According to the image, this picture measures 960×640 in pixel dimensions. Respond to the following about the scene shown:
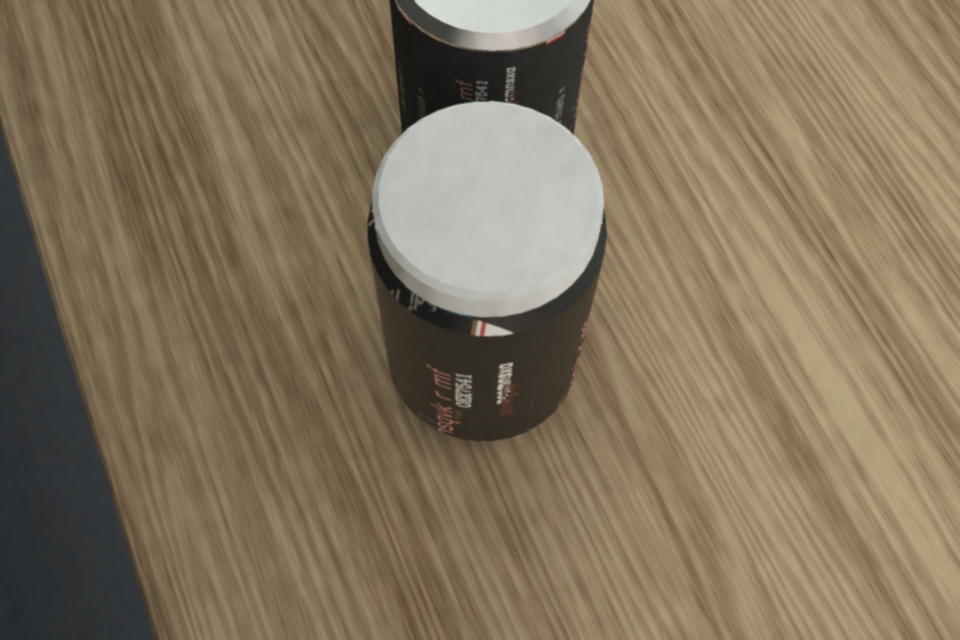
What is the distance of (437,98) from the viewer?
0.407m

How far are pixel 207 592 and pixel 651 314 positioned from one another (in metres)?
0.202

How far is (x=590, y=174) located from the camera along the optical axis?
1.090ft

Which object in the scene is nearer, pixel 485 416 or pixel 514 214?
pixel 514 214

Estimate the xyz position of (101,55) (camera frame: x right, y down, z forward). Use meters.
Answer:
(-0.171, -0.120, 0.502)

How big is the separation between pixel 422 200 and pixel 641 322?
150mm

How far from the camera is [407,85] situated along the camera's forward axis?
1.373 ft

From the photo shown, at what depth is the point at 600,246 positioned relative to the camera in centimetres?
34.3

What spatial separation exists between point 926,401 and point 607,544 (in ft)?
0.460

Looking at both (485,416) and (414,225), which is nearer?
(414,225)

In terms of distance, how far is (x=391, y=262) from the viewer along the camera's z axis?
328 millimetres

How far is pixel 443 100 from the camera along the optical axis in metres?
0.406

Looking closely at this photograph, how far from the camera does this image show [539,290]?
0.318 meters

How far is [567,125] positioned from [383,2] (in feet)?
0.426

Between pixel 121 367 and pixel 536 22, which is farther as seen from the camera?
pixel 121 367

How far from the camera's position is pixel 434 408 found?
40.1 cm

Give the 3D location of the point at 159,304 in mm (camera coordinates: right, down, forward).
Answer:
(-130, -6, 449)
